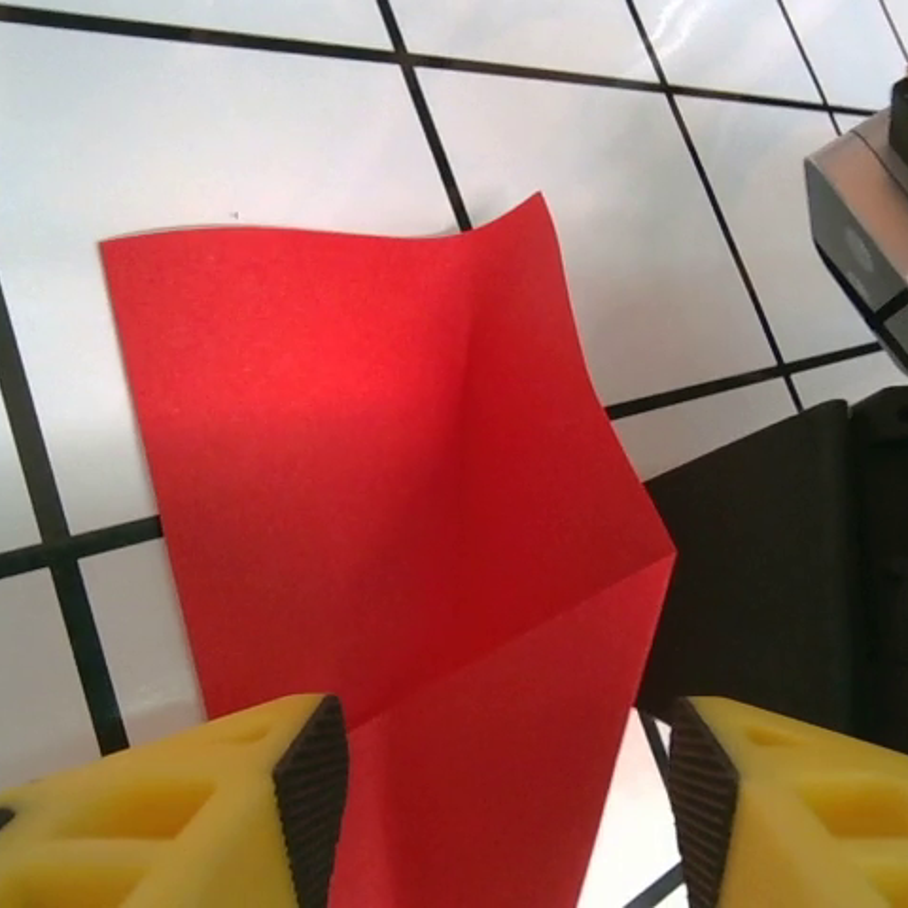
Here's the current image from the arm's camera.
How far across, left or right, is the red paper near x=388, y=473 from the jaws? 2.4 cm left
how far is the red paper near x=388, y=473 in front of gripper along the direction its pointing 6.5 cm
